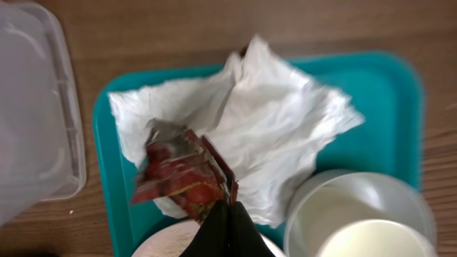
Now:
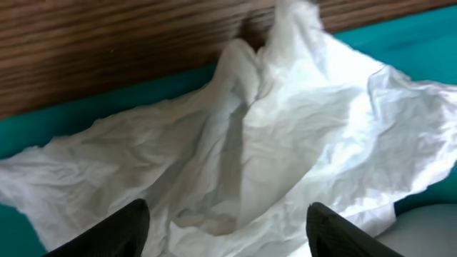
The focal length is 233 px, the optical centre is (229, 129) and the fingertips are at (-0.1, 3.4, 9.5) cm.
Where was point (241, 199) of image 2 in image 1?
[219, 124]
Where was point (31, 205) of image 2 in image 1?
[121, 121]
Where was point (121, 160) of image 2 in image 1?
[171, 104]
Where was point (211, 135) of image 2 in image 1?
[218, 98]
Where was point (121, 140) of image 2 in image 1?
[175, 93]
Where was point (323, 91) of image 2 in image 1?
[274, 85]
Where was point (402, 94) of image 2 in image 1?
[316, 95]
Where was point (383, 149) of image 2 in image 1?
[305, 121]
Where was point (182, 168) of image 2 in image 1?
[200, 113]
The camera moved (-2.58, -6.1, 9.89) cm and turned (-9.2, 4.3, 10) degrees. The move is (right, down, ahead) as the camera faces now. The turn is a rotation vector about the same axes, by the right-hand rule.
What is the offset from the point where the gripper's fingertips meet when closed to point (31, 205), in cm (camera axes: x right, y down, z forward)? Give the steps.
In image 1: (121, 121)
Lens distortion: small
With the camera's turn undone = (121, 121) rotated by (9.2, -4.3, -10) degrees = (94, 104)
Disparity in y = 104 - 205 = -101 px
Pixels from centre = 104 - 129 = -25 px
Depth = (focal length × move down - pixels from centre × move ahead) / disparity = (233 × (-6.1) - (-25) × 9.89) / (-101) = (-1421.3 - (-247.25)) / (-101) = -1174.05 / (-101) = 11.6 cm
Right of the camera = (x - centre x) × depth / focal length = (31 - 229) × 11.6 / 233 = -9.9 cm
Down from the camera = (y - centre y) × depth / focal length = (205 - 129) × 11.6 / 233 = 3.8 cm
From the fingertips = (right, down, depth) - fingertips = (-9.9, 3.8, 11.6) - (-0.1, 3.4, 9.5) = (-9.8, 0.4, 2.1) cm
Is that point where the fingertips would close? no
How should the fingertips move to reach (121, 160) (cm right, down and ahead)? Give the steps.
In image 1: (171, 104)
Lens distortion: small
With the camera's turn undone = (171, 104) rotated by (9.2, -4.3, -10) degrees = (143, 77)
Disparity in y = 77 - 160 = -83 px
Pixels from centre = 77 - 129 = -52 px
Depth = (focal length × move down - pixels from centre × move ahead) / disparity = (233 × (-6.1) - (-52) × 9.89) / (-83) = (-1421.3 - (-514.28)) / (-83) = -907.02 / (-83) = 10.9 cm
Right of the camera = (x - centre x) × depth / focal length = (121 - 229) × 10.9 / 233 = -5.1 cm
Down from the camera = (y - centre y) × depth / focal length = (160 - 129) × 10.9 / 233 = 1.5 cm
From the fingertips = (right, down, depth) - fingertips = (-5.1, 1.5, 10.9) - (-0.1, 3.4, 9.5) = (-5.0, -1.9, 1.4) cm
Is that point where the fingertips would close? no
